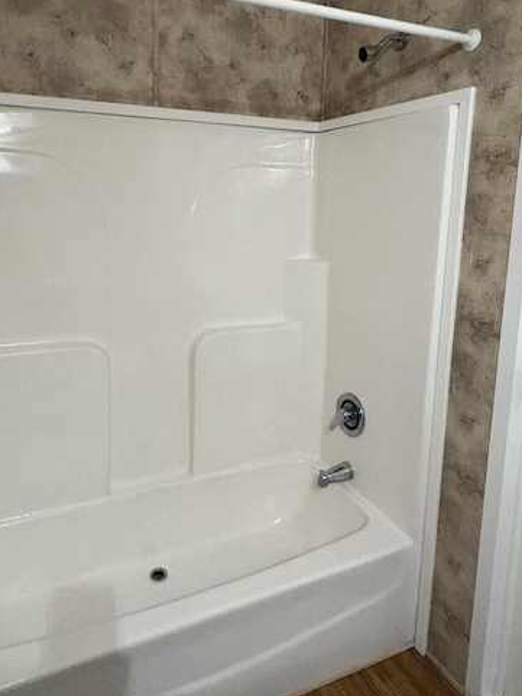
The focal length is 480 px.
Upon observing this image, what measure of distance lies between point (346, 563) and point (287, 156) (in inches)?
56.7

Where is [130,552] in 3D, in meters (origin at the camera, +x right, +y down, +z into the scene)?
(-0.50, 0.74, 1.94)

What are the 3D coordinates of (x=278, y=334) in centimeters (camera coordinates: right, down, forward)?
(6, -7, 202)

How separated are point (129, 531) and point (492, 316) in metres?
1.48

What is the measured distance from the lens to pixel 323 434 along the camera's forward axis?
2.17 m

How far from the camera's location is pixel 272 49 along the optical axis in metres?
1.74

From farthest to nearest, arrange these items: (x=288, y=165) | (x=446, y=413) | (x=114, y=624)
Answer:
(x=288, y=165) → (x=446, y=413) → (x=114, y=624)

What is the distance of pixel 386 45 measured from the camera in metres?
1.45

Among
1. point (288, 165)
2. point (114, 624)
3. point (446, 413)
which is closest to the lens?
point (114, 624)

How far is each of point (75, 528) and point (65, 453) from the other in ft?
0.92

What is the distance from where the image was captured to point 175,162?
167 centimetres

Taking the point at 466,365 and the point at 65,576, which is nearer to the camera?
the point at 466,365

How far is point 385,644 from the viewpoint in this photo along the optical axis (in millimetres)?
1797

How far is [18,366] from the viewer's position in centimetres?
160

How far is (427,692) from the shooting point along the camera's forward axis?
1722 mm

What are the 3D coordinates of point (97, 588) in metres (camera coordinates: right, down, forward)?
(-0.59, 0.82, 1.84)

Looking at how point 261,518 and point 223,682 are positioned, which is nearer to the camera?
point 223,682

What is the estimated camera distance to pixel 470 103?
4.25 feet

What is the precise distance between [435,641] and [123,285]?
61.6 inches

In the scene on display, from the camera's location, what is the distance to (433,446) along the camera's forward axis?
1.63 meters

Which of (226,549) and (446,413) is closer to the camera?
(446,413)

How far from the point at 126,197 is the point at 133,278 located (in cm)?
30

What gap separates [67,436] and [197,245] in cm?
83
